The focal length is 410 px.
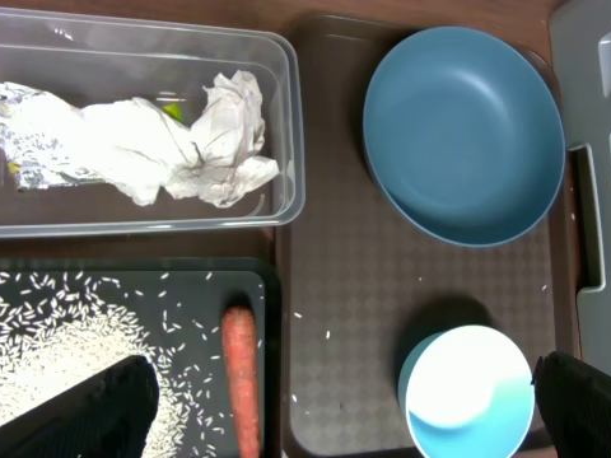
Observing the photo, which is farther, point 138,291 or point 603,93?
point 603,93

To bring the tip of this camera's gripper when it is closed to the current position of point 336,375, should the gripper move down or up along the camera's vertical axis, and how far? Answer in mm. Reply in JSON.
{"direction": "down", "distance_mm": 96}

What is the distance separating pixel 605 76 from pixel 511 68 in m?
0.096

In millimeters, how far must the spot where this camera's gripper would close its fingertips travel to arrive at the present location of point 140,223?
269

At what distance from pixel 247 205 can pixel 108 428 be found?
28.5cm

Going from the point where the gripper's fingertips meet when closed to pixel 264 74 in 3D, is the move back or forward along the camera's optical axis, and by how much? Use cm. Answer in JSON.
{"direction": "forward", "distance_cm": 22.0}

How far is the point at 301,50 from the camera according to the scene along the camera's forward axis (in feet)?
1.281

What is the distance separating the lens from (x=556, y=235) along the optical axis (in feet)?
1.362

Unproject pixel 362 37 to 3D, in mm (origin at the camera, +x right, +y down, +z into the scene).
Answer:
(56, -189, 404)

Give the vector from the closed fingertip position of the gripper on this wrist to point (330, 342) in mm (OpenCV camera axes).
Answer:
(15, 67, 271)

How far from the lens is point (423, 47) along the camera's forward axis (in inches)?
14.97

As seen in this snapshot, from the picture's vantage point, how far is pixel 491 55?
15.23 inches

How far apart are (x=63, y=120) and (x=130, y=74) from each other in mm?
59

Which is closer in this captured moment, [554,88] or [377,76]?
[377,76]

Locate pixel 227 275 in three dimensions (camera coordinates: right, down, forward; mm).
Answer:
(-65, 39, 357)

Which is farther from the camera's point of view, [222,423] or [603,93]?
[603,93]

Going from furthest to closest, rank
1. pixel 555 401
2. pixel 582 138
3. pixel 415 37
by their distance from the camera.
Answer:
pixel 582 138, pixel 415 37, pixel 555 401

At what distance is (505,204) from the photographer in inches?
15.38

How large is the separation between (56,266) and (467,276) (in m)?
0.358

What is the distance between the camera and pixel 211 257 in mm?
353

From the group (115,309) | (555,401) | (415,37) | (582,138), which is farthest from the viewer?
(582,138)

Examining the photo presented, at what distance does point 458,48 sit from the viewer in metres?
0.388

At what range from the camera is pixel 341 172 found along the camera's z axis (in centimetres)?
38.5

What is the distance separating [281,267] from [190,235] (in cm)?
8.1

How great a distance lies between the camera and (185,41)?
0.962 ft

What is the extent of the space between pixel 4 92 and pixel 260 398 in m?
0.292

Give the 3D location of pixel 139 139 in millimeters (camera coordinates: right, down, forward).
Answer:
(-127, -69, 330)
